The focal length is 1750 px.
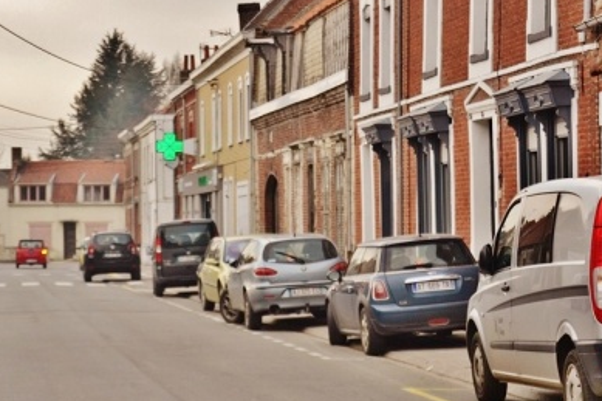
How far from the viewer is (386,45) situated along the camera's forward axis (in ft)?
118

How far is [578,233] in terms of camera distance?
12.9 meters

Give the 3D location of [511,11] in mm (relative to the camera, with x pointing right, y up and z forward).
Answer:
(3221, 2890, 26881)

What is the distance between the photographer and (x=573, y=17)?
24.0m

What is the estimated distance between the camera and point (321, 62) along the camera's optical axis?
43937 mm

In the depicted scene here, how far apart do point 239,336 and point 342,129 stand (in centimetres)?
1427

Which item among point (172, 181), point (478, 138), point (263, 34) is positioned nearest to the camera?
point (478, 138)

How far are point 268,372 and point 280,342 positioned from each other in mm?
5679

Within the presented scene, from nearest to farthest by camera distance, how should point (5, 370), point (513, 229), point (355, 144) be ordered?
point (513, 229) < point (5, 370) < point (355, 144)

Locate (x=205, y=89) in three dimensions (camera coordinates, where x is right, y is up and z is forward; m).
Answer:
(-3.67, 4.26, 66.89)

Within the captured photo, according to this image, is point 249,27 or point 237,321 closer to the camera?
point 237,321

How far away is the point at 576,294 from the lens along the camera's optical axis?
42.4 feet

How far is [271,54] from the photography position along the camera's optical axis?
172 feet

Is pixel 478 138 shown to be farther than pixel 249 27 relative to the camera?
No

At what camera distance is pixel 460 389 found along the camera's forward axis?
17408 millimetres

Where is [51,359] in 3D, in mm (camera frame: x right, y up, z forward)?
(-3071, -1965, 21539)

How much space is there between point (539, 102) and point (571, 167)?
1.24 metres

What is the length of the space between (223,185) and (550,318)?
47.4 meters

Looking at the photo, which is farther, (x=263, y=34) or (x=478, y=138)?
(x=263, y=34)

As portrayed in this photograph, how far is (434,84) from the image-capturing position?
1249 inches

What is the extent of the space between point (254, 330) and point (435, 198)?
5364 mm

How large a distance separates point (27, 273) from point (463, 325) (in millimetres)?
53287

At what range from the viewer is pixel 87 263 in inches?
2204
